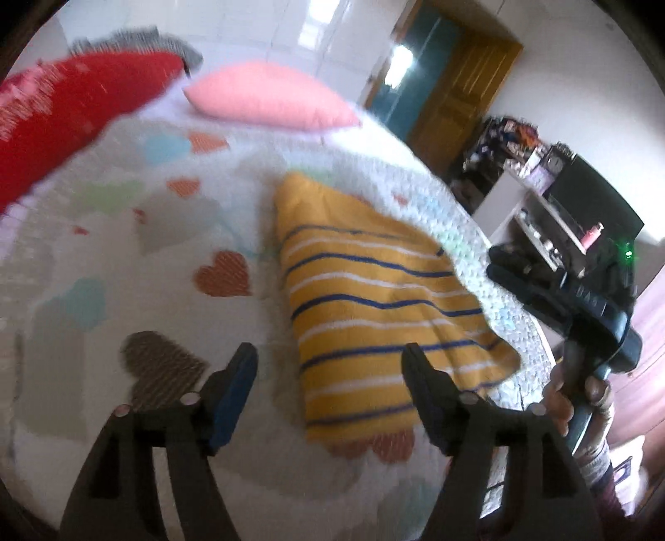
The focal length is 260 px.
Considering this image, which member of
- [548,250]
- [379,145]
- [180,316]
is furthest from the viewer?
[548,250]

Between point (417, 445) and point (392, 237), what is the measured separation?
0.670 ft

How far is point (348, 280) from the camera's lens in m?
0.193

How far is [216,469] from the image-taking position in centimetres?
12.2

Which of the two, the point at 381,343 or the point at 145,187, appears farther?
the point at 145,187

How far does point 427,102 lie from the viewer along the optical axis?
2.492 m

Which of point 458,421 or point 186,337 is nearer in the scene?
point 458,421

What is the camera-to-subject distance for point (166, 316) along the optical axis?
0.602 ft

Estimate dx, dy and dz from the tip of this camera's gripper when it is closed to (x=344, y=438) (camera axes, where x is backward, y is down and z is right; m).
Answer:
(-0.002, 0.062, 0.009)

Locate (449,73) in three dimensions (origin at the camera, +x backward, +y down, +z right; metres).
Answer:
(-2.088, -2.470, 1.440)

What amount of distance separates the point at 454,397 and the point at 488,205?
1.940 meters

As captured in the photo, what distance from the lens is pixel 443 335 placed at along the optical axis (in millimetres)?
189

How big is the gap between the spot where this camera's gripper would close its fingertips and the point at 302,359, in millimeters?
44

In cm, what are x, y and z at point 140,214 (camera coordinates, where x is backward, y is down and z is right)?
(-23.8, -7.6, -22.7)

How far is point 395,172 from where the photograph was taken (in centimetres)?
58.6

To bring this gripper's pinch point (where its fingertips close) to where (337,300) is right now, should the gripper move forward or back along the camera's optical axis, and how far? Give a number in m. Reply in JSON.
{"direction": "forward", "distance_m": 0.047}

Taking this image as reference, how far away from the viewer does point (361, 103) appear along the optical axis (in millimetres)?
2250

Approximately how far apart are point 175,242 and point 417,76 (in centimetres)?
342.2

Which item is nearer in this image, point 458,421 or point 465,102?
point 458,421

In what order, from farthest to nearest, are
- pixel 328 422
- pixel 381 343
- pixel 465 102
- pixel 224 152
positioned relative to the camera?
1. pixel 465 102
2. pixel 224 152
3. pixel 381 343
4. pixel 328 422

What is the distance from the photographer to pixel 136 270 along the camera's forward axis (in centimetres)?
19.5

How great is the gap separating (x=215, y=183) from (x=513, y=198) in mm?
1794

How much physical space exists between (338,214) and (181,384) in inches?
8.77

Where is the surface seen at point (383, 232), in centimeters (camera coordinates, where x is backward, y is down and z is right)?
(-26.4, -4.9, 5.7)

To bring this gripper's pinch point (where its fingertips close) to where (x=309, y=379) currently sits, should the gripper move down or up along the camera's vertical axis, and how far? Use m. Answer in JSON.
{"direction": "down", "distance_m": 0.030}

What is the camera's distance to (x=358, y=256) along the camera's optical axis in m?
0.216

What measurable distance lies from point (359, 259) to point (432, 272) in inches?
3.27
